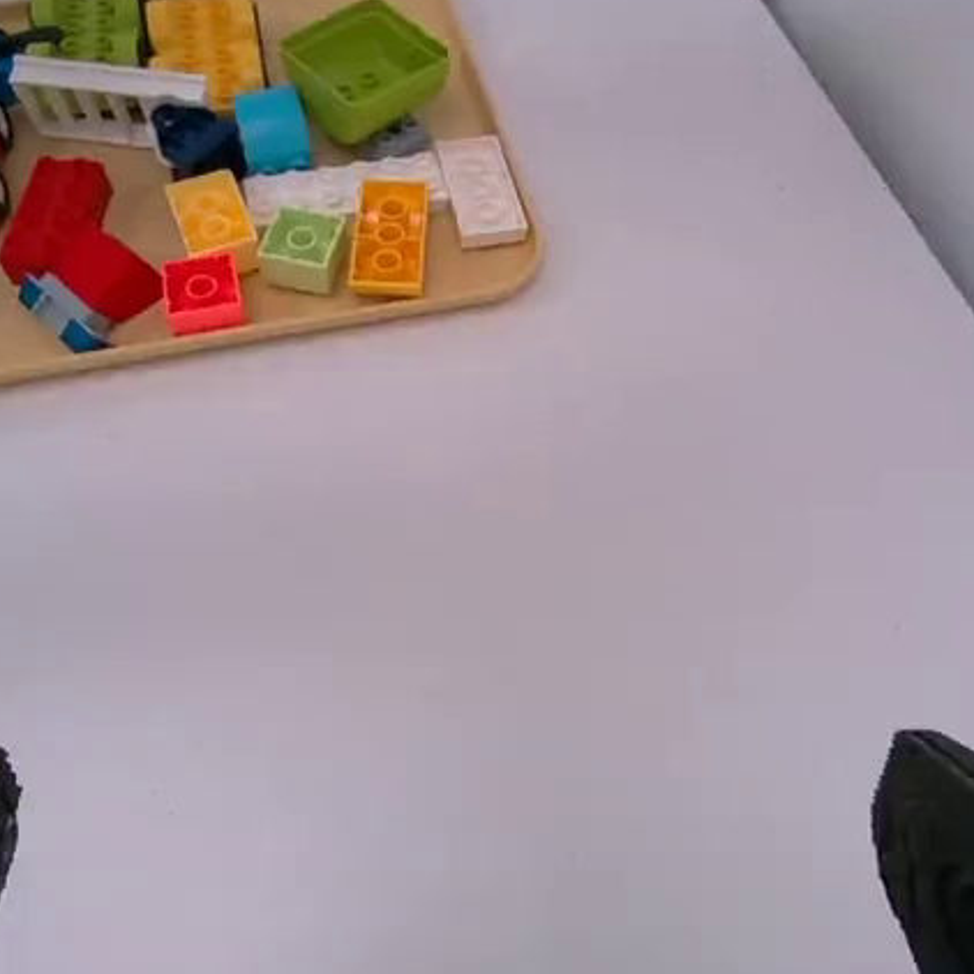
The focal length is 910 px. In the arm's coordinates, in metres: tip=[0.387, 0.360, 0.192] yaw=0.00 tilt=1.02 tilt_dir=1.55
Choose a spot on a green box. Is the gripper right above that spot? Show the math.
Green box: pixel (363, 65)
Where the gripper would land: (433, 948)
Error right in the image ≈ -0.038 m
Error up in the image ≈ 0.399 m
Image right, in the arm's axes = (cos(yaw), sin(yaw)) = (cos(0.00), sin(0.00)) = (1.000, 0.000)
Image up, in the arm's axes = (-sin(yaw), cos(yaw)) = (0.000, 1.000)
Move = error right × image right + error up × image up = -0.038 × (1.000, 0.000) + 0.399 × (0.000, 1.000) = (-0.038, 0.399) m
New position = tip + move = (0.387, 0.360) + (-0.038, 0.399) = (0.349, 0.759) m
Distance to move = √((-0.038)² + 0.399²) = 0.401 m
Lined up (within 0.02 m)? 0.401 ≥ 0.02, so no
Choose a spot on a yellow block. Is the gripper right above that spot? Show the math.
Yellow block: pixel (208, 213)
Where the gripper would land: (433, 948)
Error right in the image ≈ -0.104 m
Error up in the image ≈ 0.295 m
Image right, in the arm's axes = (cos(yaw), sin(yaw)) = (cos(0.00), sin(0.00)) = (1.000, 0.000)
Image up, in the arm's axes = (-sin(yaw), cos(yaw)) = (0.000, 1.000)
Move = error right × image right + error up × image up = -0.104 × (1.000, 0.000) + 0.295 × (0.000, 1.000) = (-0.104, 0.295) m
New position = tip + move = (0.387, 0.360) + (-0.104, 0.295) = (0.283, 0.655) m
Distance to move = √((-0.104)² + 0.295²) = 0.313 m
Lined up (within 0.02 m)? 0.313 ≥ 0.02, so no
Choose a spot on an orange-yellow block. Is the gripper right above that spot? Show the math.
Orange-yellow block: pixel (388, 243)
Where the gripper would land: (433, 948)
Error right in the image ≈ -0.021 m
Error up in the image ≈ 0.279 m
Image right, in the arm's axes = (cos(yaw), sin(yaw)) = (cos(0.00), sin(0.00)) = (1.000, 0.000)
Image up, in the arm's axes = (-sin(yaw), cos(yaw)) = (0.000, 1.000)
Move = error right × image right + error up × image up = -0.021 × (1.000, 0.000) + 0.279 × (0.000, 1.000) = (-0.021, 0.279) m
New position = tip + move = (0.387, 0.360) + (-0.021, 0.279) = (0.366, 0.639) m
Distance to move = √((-0.021)² + 0.279²) = 0.280 m
Lined up (within 0.02 m)? 0.280 ≥ 0.02, so no
